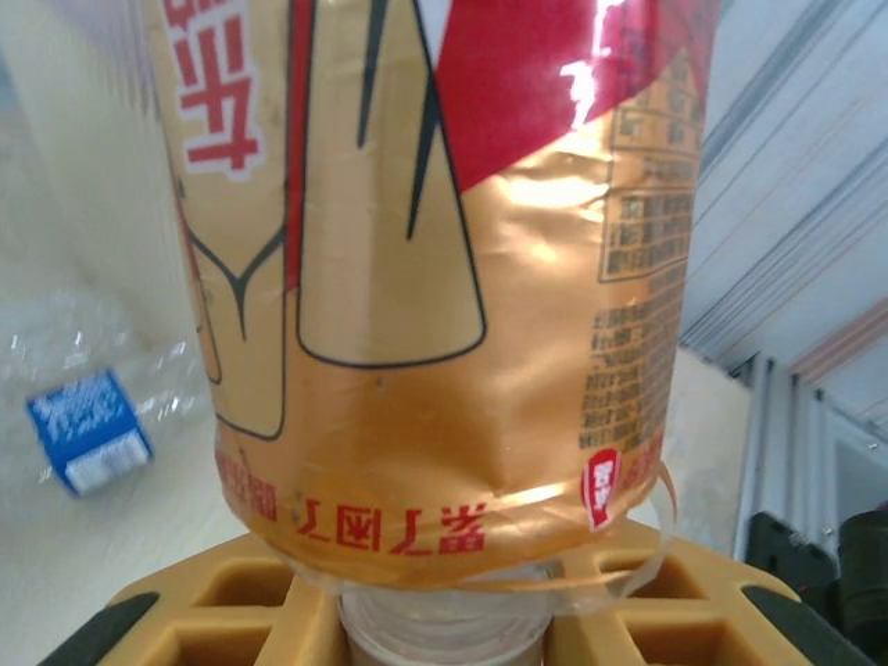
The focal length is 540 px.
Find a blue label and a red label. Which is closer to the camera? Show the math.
Blue label: pixel (93, 440), depth ≈ 26.6 cm
Red label: pixel (602, 471), depth ≈ 5.9 cm
Comparison: 5.9 < 26.6
Closer: red label
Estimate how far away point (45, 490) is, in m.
0.293
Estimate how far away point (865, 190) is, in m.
0.466
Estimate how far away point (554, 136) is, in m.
0.050
